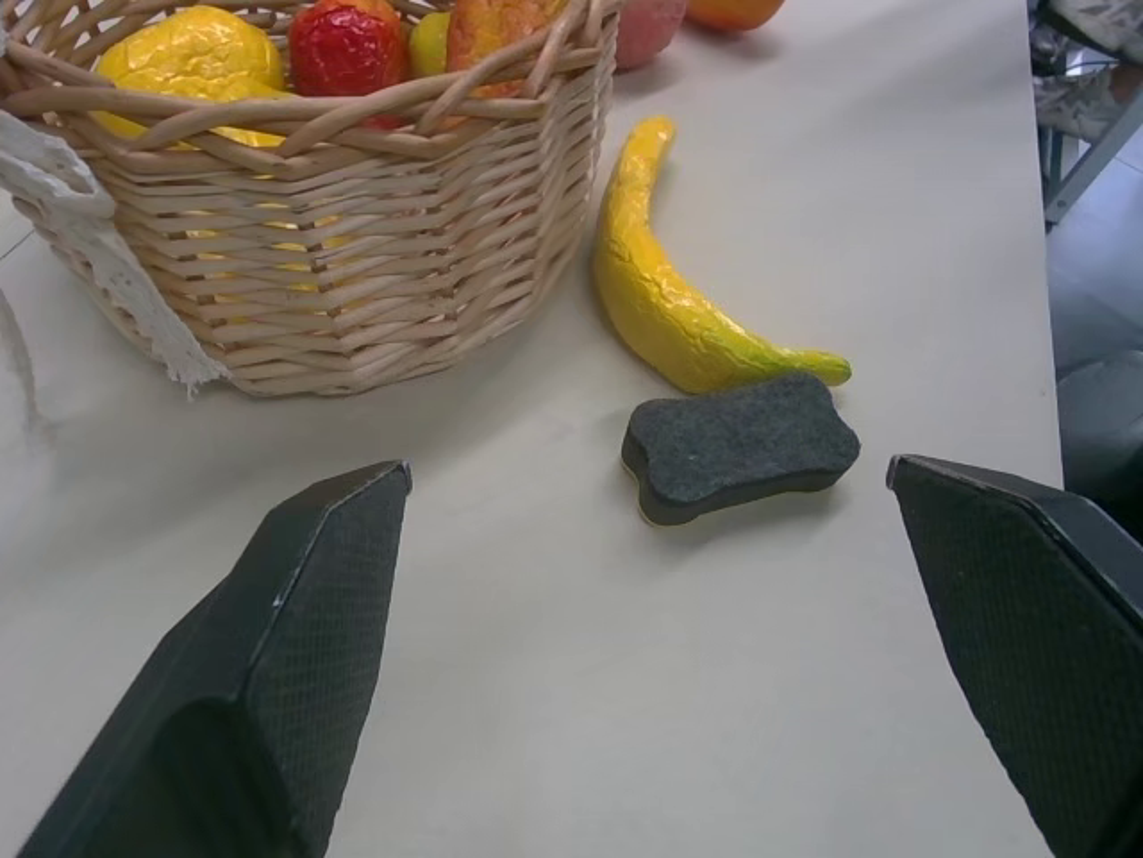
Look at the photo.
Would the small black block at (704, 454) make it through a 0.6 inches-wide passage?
No

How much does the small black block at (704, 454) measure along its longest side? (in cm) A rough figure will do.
7 centimetres

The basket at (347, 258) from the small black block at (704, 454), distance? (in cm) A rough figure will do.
12 centimetres

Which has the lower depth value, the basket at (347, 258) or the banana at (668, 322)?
The basket

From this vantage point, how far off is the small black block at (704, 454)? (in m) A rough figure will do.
0.21 metres

